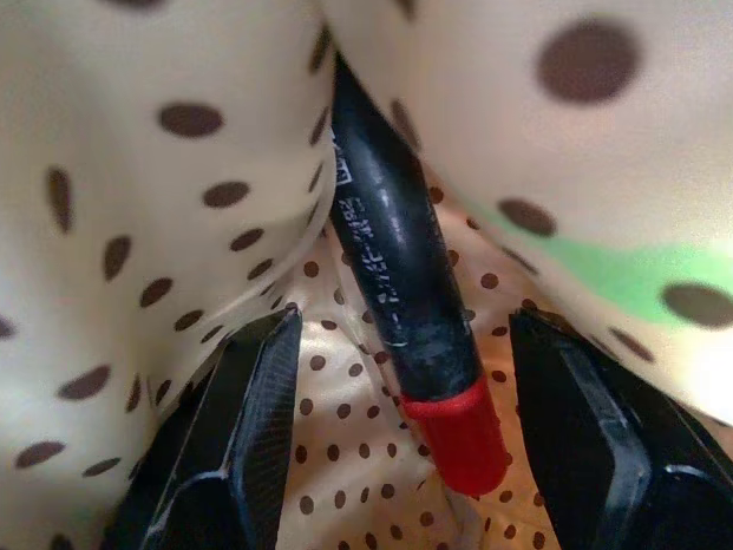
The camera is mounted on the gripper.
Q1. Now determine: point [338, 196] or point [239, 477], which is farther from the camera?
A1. Point [338, 196], it's more distant.

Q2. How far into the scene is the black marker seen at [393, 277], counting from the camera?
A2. It's 3.7 inches away.

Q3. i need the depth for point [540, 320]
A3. 3.5 inches from the camera.

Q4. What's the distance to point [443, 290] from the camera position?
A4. I'd estimate 3.9 inches.

